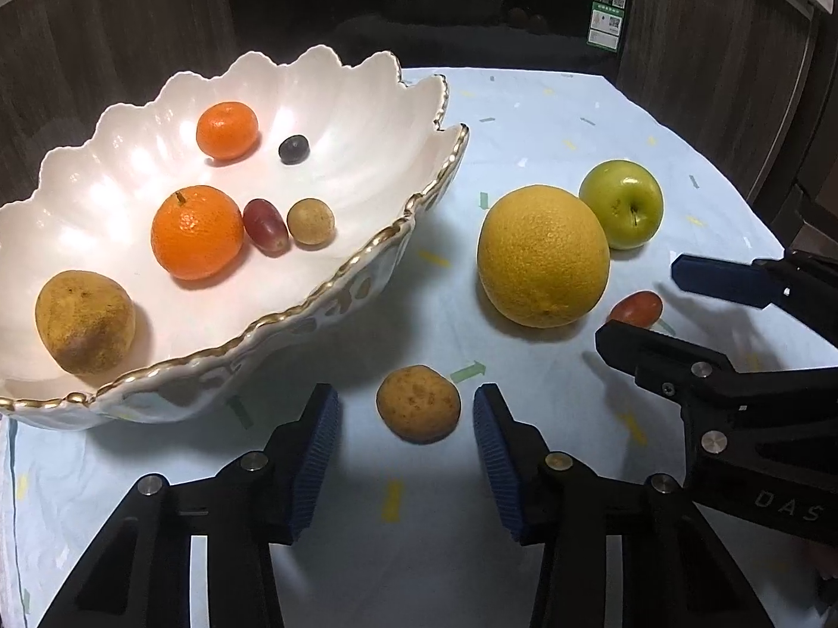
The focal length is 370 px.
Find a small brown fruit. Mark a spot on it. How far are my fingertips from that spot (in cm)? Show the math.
Where the fingertips would meet: at (404, 395), depth ≈ 13.1 cm
Small brown fruit: at (417, 402), depth ≈ 10.9 cm
Ahead = object depth − fingertip depth = 10.9 − 13.1 = -2.2 cm
Right of the fingertips ≈ 0.4 cm
Down from the fingertips ≈ -0.3 cm
Total distance = √(ahead² + right² + down²) = √((-2.2)² + 0.4² + (-0.3)²) = 2.3 cm
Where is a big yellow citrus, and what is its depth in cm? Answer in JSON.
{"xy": [542, 255], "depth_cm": 11.6}
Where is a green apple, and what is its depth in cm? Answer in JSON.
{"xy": [622, 205], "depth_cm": 15.1}
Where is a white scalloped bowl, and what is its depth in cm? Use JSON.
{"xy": [349, 145], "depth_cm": 21.1}
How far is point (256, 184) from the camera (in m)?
0.21
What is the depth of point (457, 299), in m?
0.16
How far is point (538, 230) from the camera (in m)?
0.12
